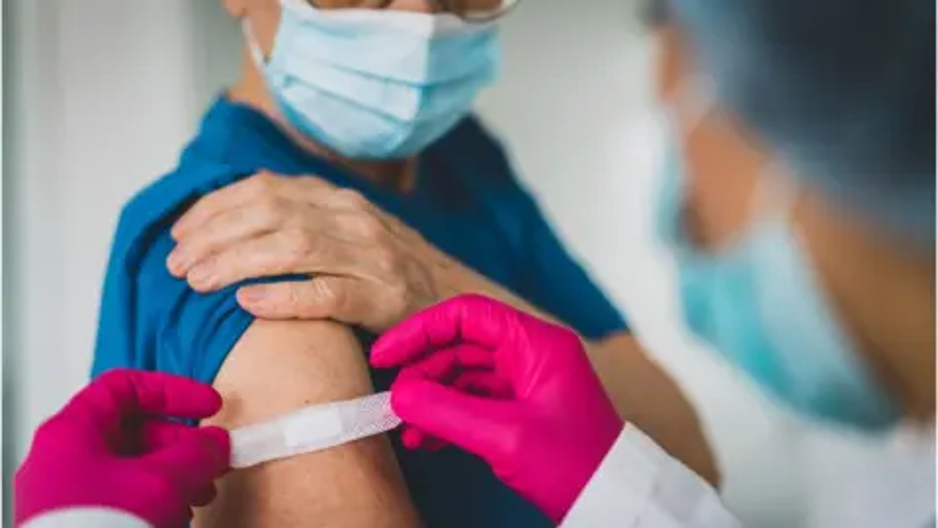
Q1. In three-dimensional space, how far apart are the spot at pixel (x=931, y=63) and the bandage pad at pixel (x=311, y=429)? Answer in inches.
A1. I get 15.5 in.

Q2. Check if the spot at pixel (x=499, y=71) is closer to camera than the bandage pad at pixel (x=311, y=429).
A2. Nope.

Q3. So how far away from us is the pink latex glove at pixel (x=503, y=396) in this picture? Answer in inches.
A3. Roughly 32.0 in.

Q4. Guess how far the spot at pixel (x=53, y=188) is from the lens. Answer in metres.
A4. Roughly 0.899 m.

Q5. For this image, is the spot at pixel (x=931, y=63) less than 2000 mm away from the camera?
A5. Yep.

